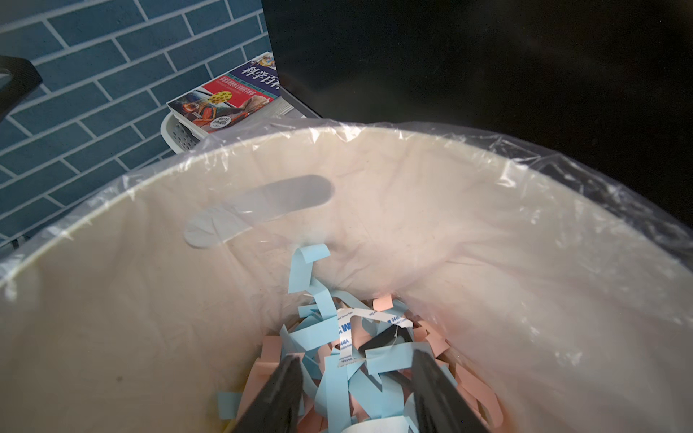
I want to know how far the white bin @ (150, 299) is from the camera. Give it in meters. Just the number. 0.132
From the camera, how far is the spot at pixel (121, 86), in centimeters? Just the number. 44.6
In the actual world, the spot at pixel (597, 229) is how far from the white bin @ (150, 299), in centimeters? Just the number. 21.1
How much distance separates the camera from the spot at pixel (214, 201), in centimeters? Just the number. 13.4
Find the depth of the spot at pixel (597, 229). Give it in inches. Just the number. 3.7
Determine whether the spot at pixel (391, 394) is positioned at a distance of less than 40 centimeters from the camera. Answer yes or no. yes
